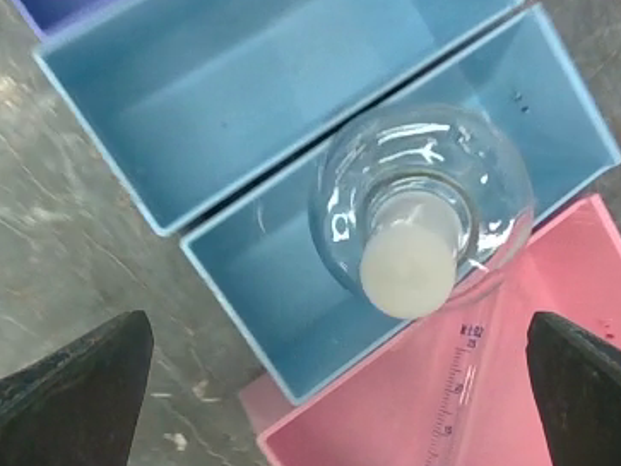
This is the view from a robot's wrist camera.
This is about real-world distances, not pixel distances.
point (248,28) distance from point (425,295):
0.175 meters.
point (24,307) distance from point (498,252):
0.200 meters.
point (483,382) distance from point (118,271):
0.186 meters.
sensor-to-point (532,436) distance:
0.344 meters.
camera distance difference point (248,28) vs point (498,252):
0.062 meters.
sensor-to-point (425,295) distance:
0.182 meters.
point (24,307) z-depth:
0.293 meters.
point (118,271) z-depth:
0.301 meters.
